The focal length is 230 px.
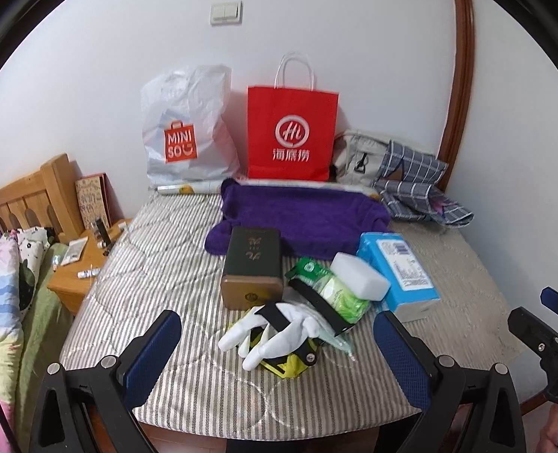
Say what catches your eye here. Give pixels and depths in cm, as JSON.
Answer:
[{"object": "green wipes", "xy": [338, 290], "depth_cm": 30.9}, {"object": "white sponge", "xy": [358, 274], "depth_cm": 29.3}, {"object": "blue tissue pack", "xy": [398, 270], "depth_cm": 31.3}, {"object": "dark tin", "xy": [253, 267], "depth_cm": 29.9}, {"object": "purple towel", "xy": [301, 214], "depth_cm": 52.2}, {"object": "black strap", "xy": [319, 305], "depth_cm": 29.0}]

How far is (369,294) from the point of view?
0.28 meters

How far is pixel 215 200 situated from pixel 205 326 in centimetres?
35.2

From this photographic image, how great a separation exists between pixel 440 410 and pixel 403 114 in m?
0.84

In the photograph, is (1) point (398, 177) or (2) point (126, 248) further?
(1) point (398, 177)

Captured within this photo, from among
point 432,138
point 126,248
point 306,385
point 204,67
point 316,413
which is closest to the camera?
point 316,413

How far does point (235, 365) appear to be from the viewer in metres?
0.24

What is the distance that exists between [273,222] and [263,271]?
207 millimetres

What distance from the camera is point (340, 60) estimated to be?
1.780ft

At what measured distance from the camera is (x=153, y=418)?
166 mm

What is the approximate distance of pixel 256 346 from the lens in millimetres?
228

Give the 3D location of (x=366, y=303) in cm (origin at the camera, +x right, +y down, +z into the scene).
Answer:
(12.1, 10.5, 28.7)

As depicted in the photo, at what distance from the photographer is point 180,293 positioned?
0.33m

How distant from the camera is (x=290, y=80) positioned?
1.905 feet

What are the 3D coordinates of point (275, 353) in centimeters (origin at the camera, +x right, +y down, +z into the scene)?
(-0.4, 13.5, 21.9)

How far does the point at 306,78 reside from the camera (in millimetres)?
579

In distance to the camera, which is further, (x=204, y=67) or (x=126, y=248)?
(x=204, y=67)

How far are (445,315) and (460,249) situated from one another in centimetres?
27.4
